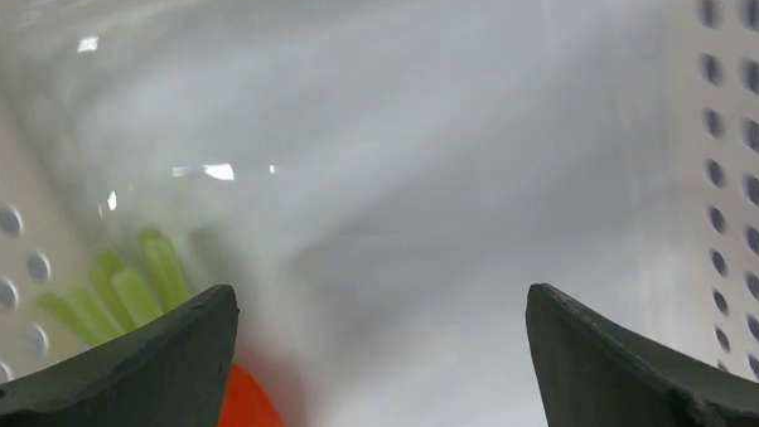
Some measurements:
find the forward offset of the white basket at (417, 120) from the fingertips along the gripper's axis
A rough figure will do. 5 cm.
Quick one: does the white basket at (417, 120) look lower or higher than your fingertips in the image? Higher.
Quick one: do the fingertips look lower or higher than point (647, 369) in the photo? Higher.
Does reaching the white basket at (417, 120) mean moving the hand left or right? Right.
